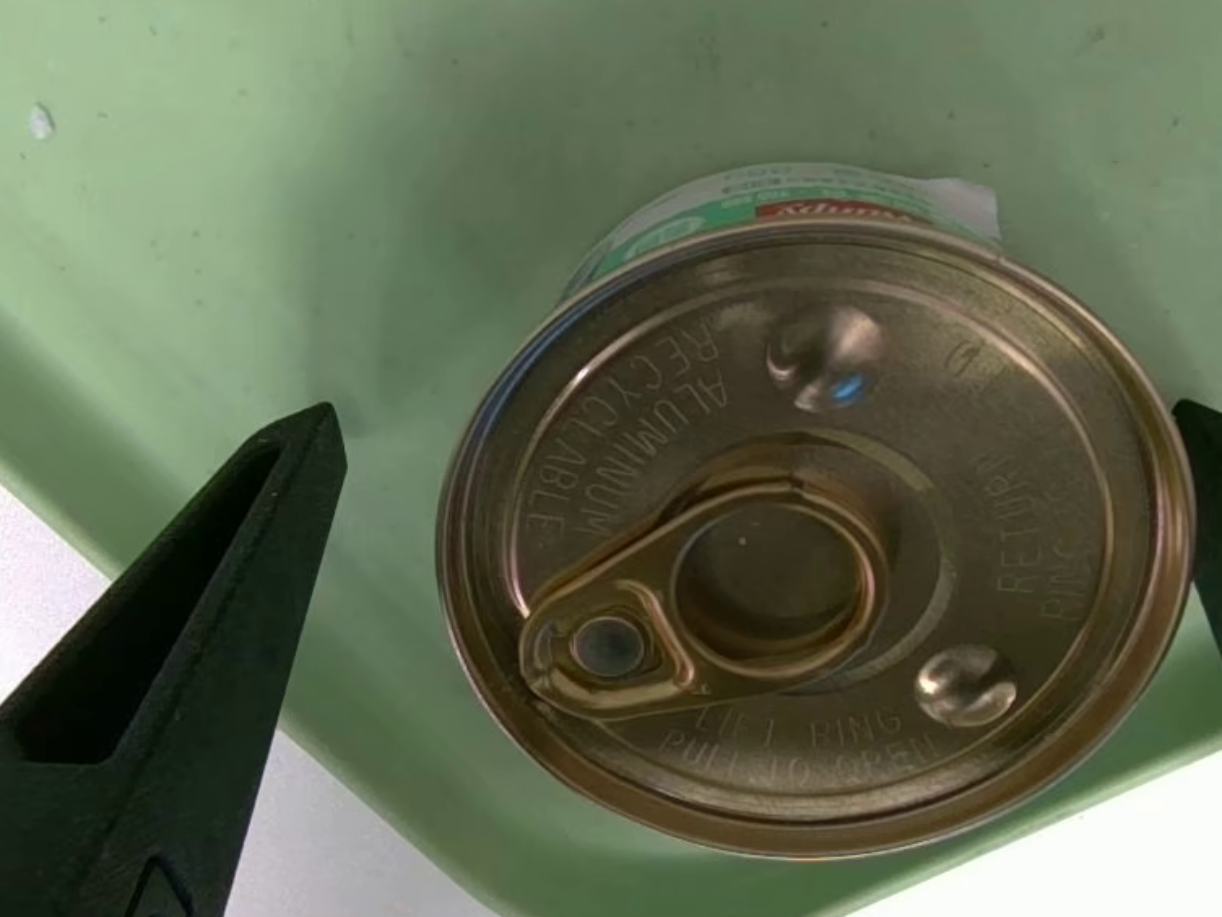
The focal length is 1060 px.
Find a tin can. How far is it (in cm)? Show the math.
Position in the image: (813, 553)
Endpoints: (540, 761), (1071, 299)
Size in pixels = sqrt((1071 - 540)^2 + (761 - 299)^2) = 704 px
True size: about 6.4 cm
Depth = focal length * true size / size in pixels = 1060 * 6.4 / 704 = 9.6 cm
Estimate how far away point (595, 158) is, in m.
0.107
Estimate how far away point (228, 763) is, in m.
0.086
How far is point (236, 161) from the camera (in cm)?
11.0
